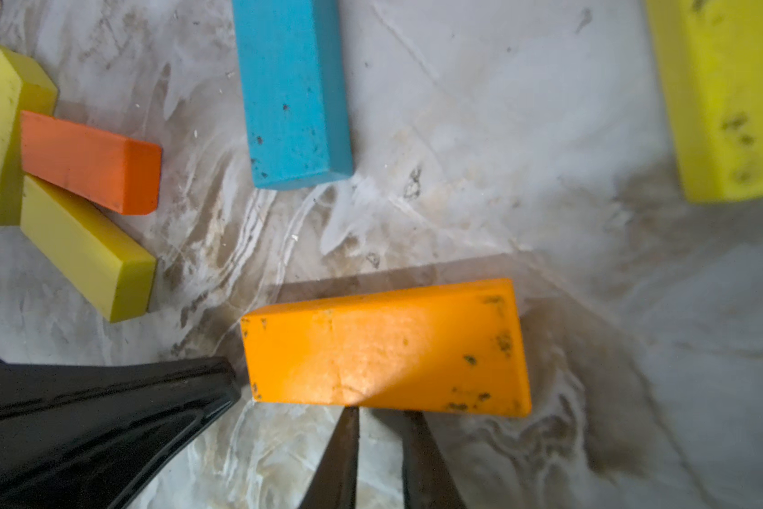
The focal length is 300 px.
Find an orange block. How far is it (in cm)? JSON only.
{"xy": [103, 165], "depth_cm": 12.7}
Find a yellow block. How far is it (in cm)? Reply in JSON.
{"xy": [109, 267], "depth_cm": 13.1}
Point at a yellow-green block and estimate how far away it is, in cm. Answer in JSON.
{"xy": [24, 89], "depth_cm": 15.2}
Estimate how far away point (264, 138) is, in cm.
9.1
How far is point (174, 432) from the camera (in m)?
0.11
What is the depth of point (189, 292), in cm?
13.3
